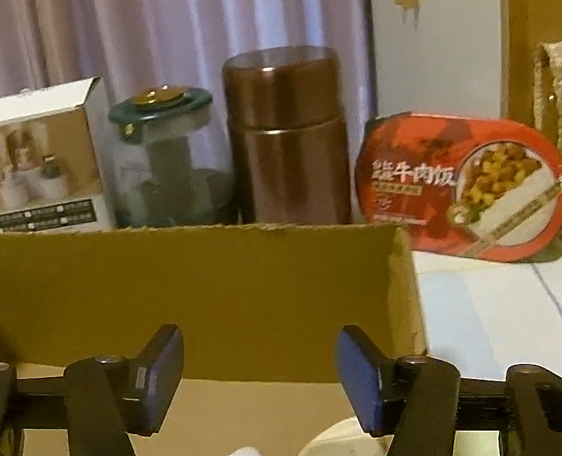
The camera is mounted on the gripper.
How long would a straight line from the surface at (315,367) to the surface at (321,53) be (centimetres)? Approximately 26.3 cm.
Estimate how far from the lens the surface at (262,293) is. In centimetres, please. It's roughly 31.8 cm from the lens.
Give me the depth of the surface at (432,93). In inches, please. Depth: 32.1 in.
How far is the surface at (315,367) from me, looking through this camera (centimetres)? About 34.4 cm from the camera.
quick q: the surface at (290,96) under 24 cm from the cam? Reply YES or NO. NO
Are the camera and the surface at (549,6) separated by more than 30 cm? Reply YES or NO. YES
